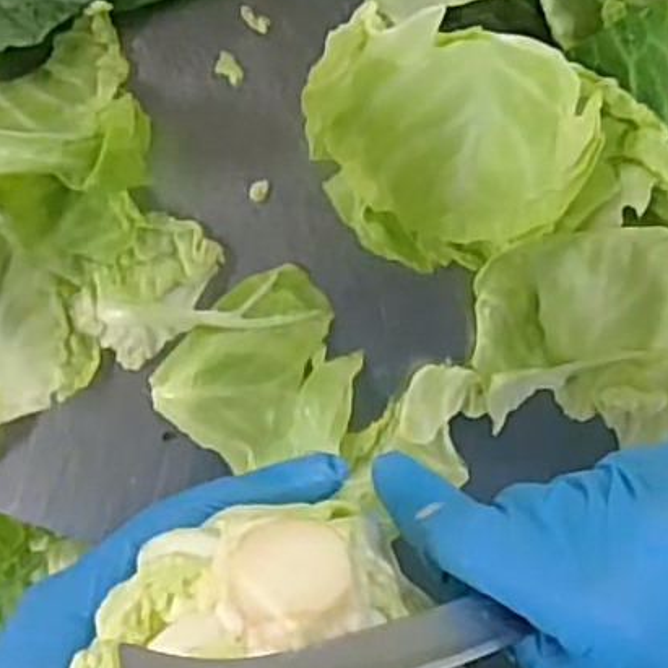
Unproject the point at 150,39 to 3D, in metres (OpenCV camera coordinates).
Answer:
(-0.089, -0.143, 0.455)

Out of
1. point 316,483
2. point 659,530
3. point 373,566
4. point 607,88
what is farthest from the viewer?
point 607,88

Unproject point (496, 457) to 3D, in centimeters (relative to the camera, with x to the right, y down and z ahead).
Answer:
(8.0, 6.1, 46.1)

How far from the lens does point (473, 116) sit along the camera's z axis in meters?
0.425

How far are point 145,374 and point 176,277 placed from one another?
5.2 centimetres

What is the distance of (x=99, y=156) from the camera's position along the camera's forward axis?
1.304 ft

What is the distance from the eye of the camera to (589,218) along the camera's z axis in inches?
16.85

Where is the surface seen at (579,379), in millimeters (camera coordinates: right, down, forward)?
(121, 22, 457)

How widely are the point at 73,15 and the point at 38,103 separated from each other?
0.150ft

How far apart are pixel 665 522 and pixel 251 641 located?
0.105m

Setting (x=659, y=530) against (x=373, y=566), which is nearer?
(x=659, y=530)

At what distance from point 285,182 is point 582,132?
0.147 m

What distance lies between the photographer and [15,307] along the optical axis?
1.506 feet

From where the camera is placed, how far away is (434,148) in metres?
0.437

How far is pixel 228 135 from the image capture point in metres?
0.457

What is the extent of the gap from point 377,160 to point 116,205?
12.6 centimetres

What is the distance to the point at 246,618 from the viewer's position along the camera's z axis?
23.3 cm

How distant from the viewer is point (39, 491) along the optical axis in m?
0.467

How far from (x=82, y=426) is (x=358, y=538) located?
0.240 metres

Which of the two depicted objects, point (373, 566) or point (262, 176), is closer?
point (373, 566)

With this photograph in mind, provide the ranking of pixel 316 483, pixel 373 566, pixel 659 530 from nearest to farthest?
pixel 659 530 < pixel 373 566 < pixel 316 483

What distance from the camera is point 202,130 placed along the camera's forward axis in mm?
457

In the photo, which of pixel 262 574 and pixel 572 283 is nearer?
pixel 262 574
